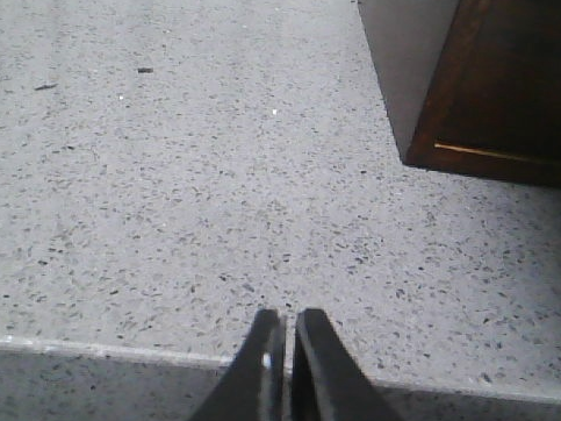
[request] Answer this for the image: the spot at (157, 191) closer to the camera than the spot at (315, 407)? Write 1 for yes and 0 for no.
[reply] 0
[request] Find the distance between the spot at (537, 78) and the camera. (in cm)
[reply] 24.5 centimetres
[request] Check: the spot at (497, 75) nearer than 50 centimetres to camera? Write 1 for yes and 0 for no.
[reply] 1
